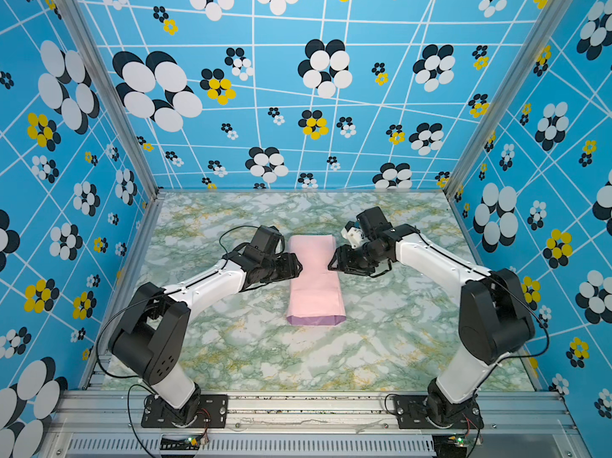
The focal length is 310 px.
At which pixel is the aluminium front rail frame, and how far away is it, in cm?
(261, 425), 74.0 cm
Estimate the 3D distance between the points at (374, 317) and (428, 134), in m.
0.650
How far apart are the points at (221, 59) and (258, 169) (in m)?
0.416
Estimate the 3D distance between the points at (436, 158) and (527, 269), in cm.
47.2
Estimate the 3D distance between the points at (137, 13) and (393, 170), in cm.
96.3
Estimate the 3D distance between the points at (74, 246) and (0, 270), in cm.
21.3
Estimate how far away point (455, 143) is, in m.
1.094
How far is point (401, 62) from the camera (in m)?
0.893
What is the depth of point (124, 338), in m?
0.469
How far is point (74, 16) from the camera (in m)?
0.770
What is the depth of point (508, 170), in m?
0.967
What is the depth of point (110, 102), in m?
0.943
